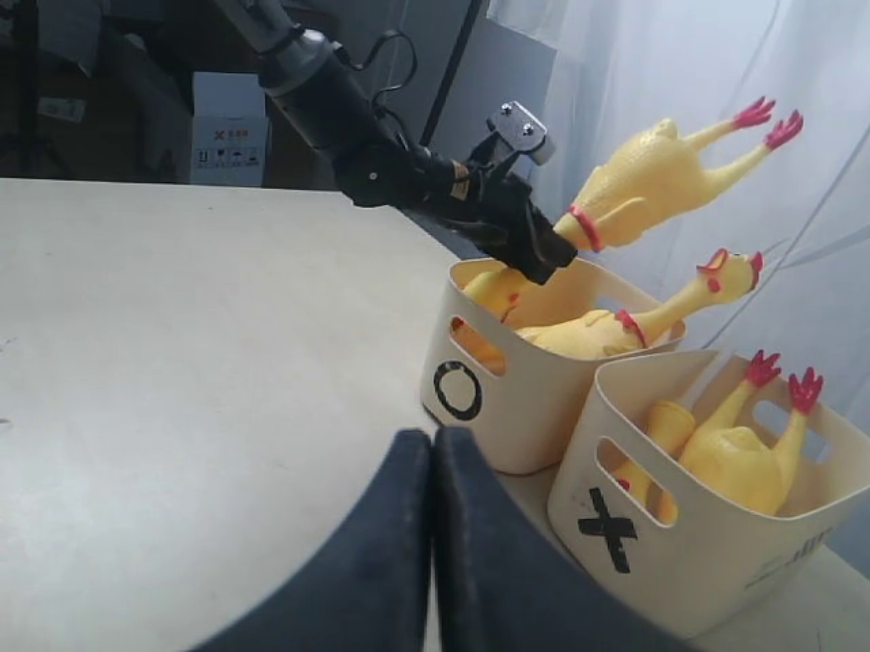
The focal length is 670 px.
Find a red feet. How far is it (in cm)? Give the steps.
Position in the image: (805, 390)
Endpoints: (794, 408), (812, 368)
Span in the image = sqrt((812 - 794)^2 + (408 - 368)^2) = 44 px
Actual span ≈ 4.3 cm
Distance = focal length * actual span / span in the image = 670 * 4.3 / 44 = 65.5 cm
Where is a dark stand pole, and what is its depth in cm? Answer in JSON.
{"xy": [29, 143], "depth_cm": 173.6}
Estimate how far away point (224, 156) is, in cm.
174.6
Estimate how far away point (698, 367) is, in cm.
65.2
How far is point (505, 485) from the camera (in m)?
0.609
